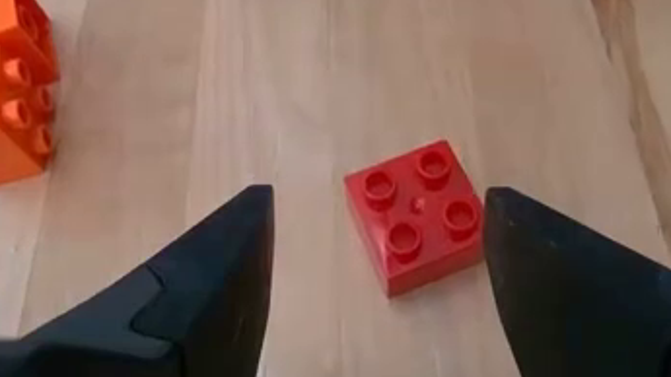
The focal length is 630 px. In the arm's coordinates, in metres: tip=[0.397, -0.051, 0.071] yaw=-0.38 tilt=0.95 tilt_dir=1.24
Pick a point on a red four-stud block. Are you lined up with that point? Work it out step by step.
Red four-stud block: at (415, 216)
Where the gripper would land, going straight down: (381, 338)
Offset right in the picture ≈ 0.010 m
Offset up in the picture ≈ 0.027 m
Picture right, in the arm's axes = (cos(yaw), sin(yaw)) = (cos(-0.38), sin(-0.38)) = (0.929, -0.371)
Picture up, in the arm's axes = (-sin(yaw), cos(yaw)) = (0.371, 0.929)
Move = offset right × picture right + offset up × picture up = 0.010 × (0.929, -0.371) + 0.027 × (0.371, 0.929) = (0.019, 0.021) m
Target = tip + move = (0.397, -0.051) + (0.019, 0.021) = (0.416, -0.030) m
Length of the move = √(0.019² + 0.021²) = 0.028 m
Lined up (within 0.02 m)? 0.028 ≥ 0.02, so no
